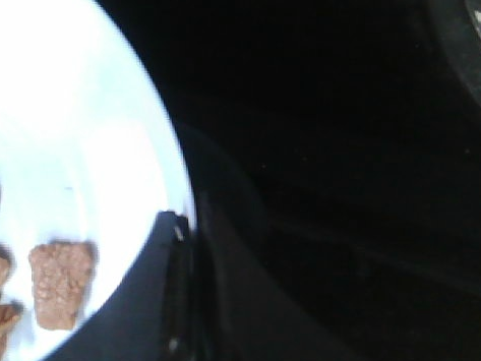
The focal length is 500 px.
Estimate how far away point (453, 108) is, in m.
0.19
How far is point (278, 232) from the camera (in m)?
0.19
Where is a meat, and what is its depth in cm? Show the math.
Position in the image: (62, 264)
Opposite edges: (61, 243), (61, 328)
Span in pixels = 328 − 243 = 85 px
Actual span ≈ 2.4 cm
Depth = focal length × actual span ÷ span in pixels = 500 × 2.4 ÷ 85 = 14.1 cm
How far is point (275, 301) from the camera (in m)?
0.07
